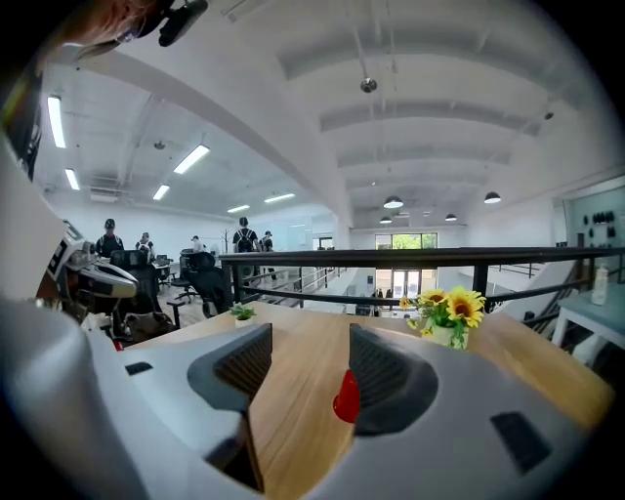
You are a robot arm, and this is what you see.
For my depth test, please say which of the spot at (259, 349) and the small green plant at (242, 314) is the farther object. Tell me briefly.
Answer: The small green plant at (242, 314).
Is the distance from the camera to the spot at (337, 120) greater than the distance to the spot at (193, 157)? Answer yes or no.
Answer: Yes.
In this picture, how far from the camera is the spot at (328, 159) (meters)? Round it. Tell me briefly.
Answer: That's 3.3 m.
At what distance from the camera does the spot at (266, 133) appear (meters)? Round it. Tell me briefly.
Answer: The camera is 1.2 m from the spot at (266, 133).
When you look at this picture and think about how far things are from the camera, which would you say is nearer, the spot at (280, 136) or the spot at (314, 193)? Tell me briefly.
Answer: The spot at (280, 136) is closest.
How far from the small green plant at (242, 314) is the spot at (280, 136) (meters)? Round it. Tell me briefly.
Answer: It comes to 1.9 m.
